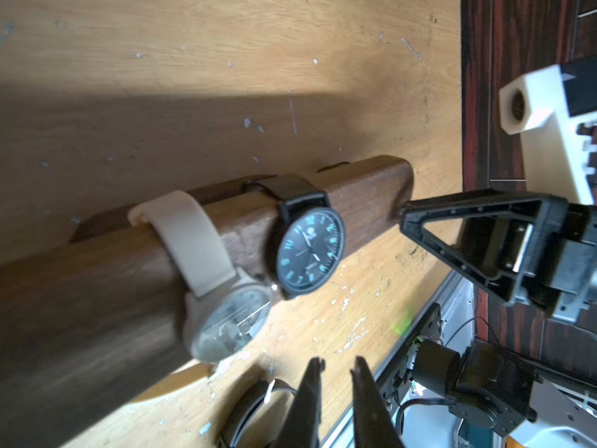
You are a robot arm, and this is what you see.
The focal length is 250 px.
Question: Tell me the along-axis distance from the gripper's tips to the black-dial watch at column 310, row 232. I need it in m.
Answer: 0.032 meters

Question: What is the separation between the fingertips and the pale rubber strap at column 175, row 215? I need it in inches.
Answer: 2.9 inches

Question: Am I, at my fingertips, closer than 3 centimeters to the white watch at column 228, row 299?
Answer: no

